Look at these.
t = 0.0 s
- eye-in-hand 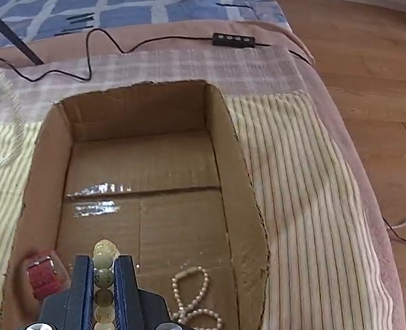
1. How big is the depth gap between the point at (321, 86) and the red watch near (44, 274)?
11.1 inches.
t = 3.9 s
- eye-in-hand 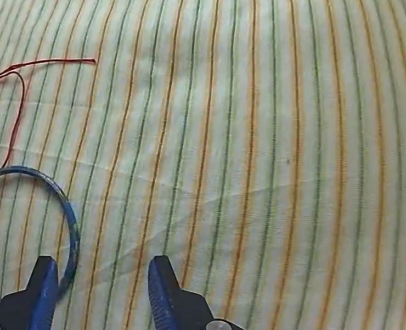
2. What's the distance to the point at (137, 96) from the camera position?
5.7 inches.
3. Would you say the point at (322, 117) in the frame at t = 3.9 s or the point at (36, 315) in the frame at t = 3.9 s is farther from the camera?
The point at (322, 117) in the frame at t = 3.9 s.
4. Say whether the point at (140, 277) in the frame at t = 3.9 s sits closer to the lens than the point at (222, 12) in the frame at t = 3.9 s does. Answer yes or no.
Yes.
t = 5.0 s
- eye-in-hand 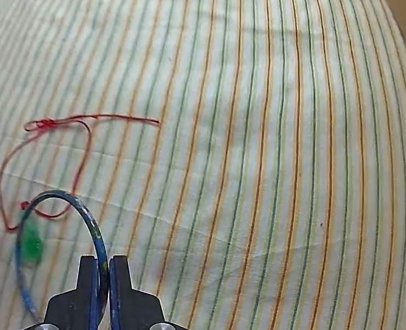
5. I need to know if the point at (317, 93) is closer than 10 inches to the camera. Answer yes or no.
Yes.
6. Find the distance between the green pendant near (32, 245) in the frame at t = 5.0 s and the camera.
6.1 inches.
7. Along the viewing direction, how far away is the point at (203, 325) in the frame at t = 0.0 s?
9.1 inches.
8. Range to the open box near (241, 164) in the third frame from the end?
10.5 inches.
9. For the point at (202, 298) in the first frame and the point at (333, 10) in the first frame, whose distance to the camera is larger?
The point at (333, 10) in the first frame.
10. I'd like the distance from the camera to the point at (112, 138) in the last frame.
7.0 inches.
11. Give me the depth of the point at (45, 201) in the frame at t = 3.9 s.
5.4 inches.
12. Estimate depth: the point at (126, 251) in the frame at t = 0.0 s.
10.9 inches.
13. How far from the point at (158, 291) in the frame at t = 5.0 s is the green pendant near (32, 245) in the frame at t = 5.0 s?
2.8 inches.
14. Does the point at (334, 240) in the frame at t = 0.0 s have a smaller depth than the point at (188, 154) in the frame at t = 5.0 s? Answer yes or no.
No.
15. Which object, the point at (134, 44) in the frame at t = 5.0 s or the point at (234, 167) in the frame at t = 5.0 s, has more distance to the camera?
The point at (134, 44) in the frame at t = 5.0 s.
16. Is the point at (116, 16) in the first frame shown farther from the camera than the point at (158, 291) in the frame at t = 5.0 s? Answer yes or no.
Yes.
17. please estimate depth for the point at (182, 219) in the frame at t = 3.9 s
5.1 inches.
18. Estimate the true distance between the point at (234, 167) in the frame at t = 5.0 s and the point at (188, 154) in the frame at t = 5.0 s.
0.9 inches.
